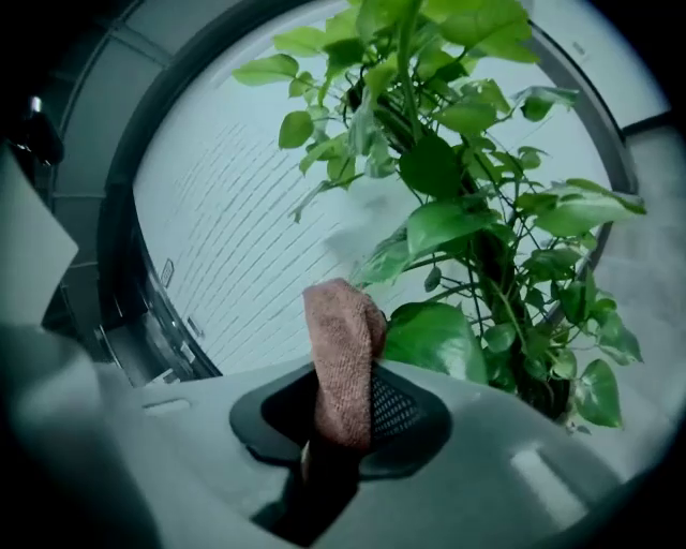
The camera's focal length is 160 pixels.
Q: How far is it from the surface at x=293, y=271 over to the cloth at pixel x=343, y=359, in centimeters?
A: 63.7 centimeters
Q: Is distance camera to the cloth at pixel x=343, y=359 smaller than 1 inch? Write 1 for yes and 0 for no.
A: 0
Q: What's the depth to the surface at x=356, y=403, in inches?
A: 2.8 inches
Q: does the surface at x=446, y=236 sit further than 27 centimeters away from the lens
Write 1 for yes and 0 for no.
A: 0
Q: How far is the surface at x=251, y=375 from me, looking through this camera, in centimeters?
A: 6.3 centimeters
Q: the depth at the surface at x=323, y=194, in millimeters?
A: 601 millimeters
